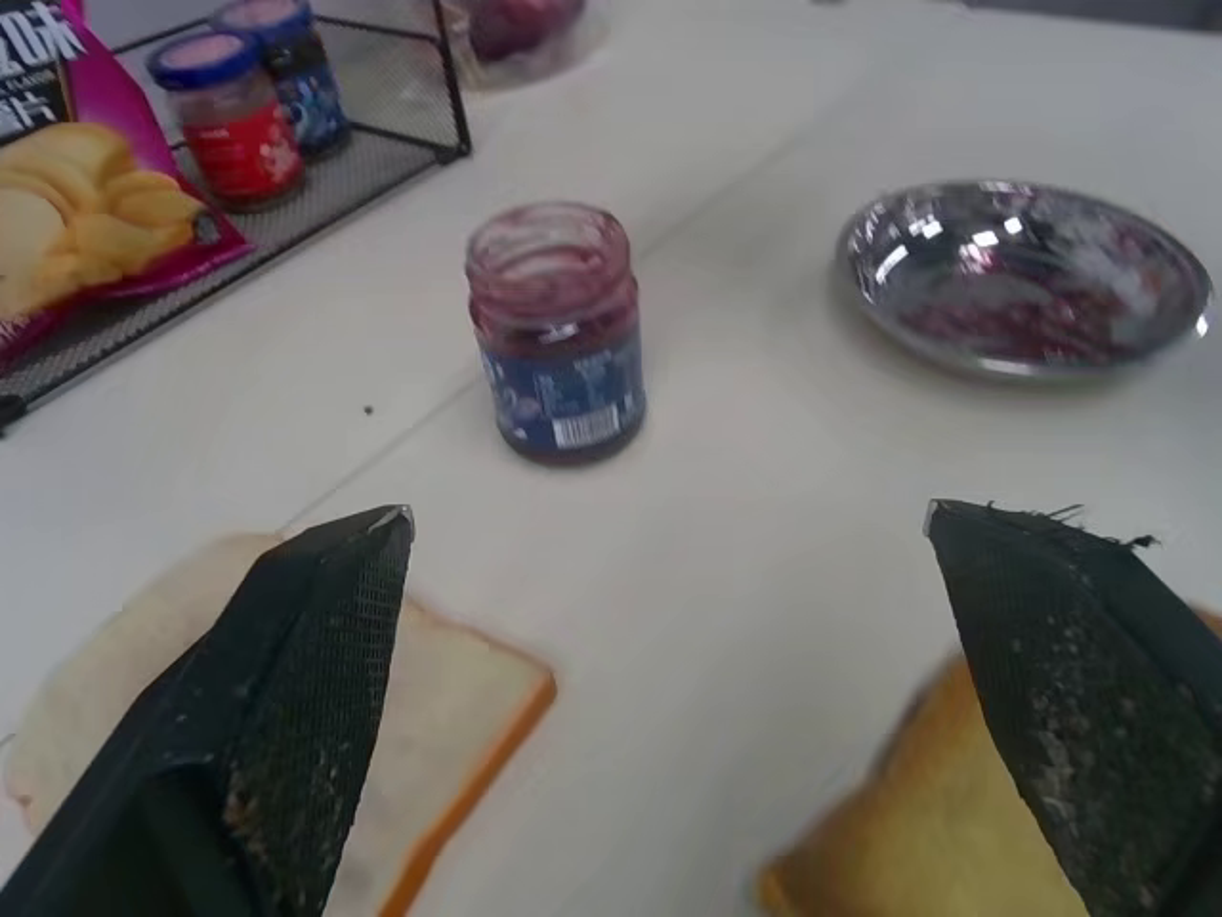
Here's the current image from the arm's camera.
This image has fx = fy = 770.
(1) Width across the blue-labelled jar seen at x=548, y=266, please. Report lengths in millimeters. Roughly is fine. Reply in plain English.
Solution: roughly 53 millimeters
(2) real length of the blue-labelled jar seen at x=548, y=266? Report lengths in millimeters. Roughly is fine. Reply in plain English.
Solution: My estimate is 89 millimeters.
